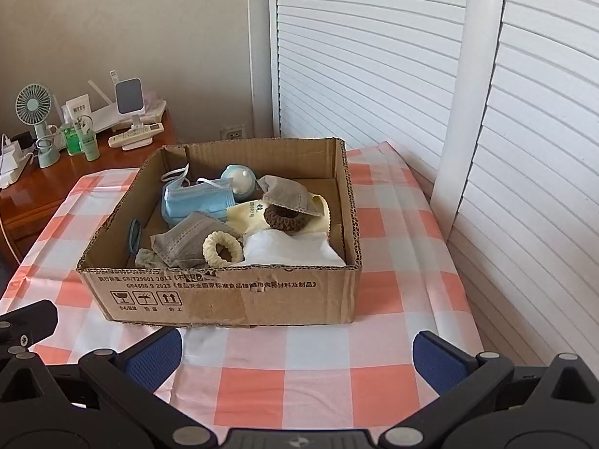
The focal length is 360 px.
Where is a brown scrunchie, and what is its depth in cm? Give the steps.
Location: (287, 221)
Opposite edges: (264, 214), (304, 226)
Size in the image = sqrt((304 - 264)^2 + (226 - 214)^2) = 42 px
Physical size ≈ 4.6 cm
Depth = focal length * physical size / size in the image = 360 * 4.6 / 42 = 39.4 cm
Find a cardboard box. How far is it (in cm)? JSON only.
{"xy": [237, 295], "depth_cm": 29.8}
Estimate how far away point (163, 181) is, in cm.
47.7
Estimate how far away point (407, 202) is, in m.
0.47
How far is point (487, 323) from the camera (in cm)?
43.7
